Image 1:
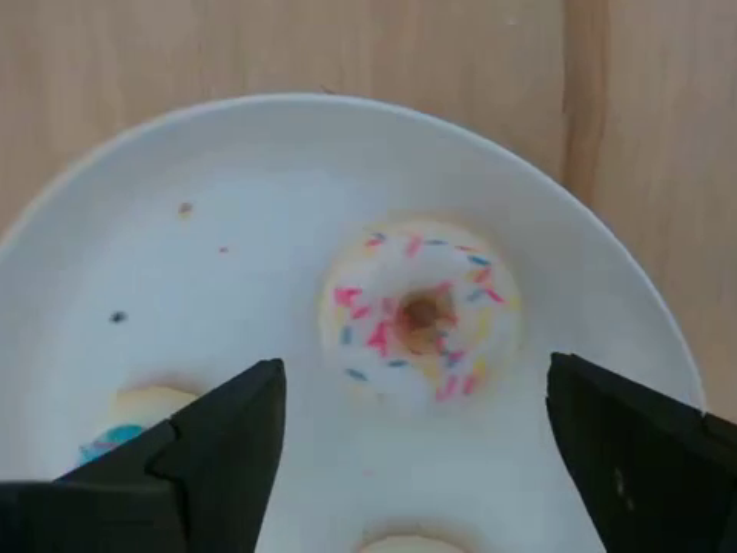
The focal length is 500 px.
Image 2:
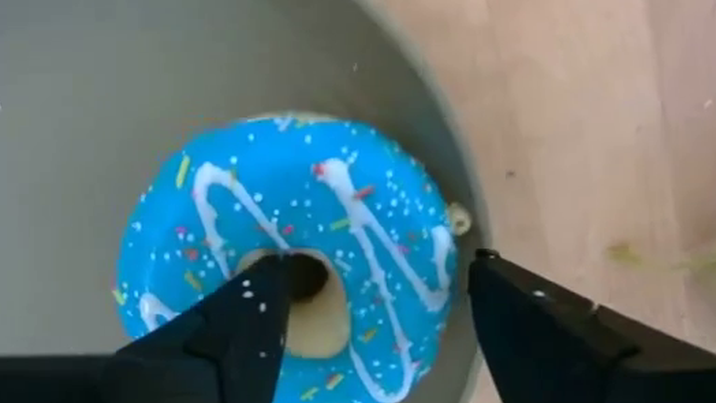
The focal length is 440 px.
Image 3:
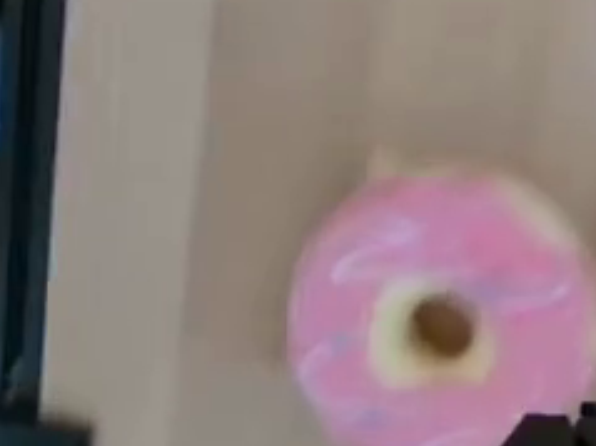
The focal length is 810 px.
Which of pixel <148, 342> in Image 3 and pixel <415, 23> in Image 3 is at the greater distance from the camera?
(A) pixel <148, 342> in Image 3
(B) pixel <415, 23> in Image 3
A
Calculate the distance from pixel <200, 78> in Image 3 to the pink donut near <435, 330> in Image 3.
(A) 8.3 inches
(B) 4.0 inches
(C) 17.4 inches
B
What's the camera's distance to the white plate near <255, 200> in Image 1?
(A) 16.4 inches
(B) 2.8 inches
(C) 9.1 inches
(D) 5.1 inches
D
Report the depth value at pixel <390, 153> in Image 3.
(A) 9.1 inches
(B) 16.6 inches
A
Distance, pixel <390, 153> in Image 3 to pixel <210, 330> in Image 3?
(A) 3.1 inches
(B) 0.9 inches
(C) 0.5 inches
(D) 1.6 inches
A
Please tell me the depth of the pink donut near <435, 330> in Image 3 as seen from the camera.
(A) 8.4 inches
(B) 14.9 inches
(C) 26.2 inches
A
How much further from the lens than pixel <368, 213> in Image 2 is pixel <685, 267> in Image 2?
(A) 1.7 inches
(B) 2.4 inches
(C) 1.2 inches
B
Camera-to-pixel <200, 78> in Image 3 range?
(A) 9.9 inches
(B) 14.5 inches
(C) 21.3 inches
A
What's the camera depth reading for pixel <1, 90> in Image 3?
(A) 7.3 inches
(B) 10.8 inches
B
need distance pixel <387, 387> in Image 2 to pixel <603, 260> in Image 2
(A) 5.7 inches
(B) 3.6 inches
B
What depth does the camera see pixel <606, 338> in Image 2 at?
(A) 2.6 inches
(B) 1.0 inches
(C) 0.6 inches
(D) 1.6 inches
A
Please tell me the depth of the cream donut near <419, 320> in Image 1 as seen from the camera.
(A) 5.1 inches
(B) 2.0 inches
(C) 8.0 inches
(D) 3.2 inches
A
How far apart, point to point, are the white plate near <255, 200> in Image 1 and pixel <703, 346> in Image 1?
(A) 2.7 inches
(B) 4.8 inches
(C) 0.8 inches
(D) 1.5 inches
B
